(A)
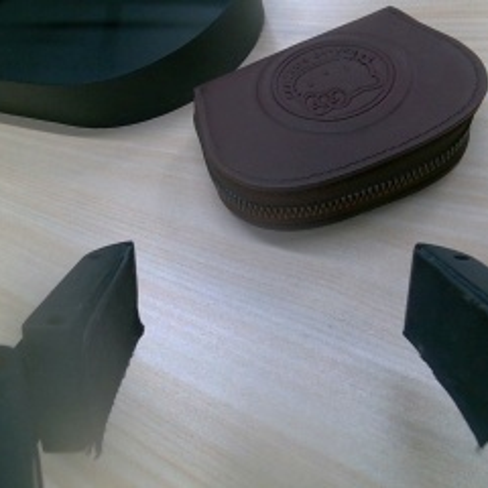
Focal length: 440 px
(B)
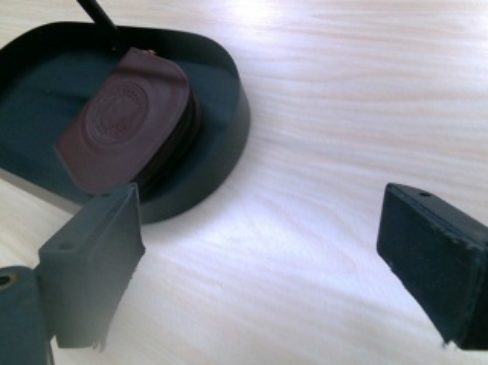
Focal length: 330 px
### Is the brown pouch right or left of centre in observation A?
Right

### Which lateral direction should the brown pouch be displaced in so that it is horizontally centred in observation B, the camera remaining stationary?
Right

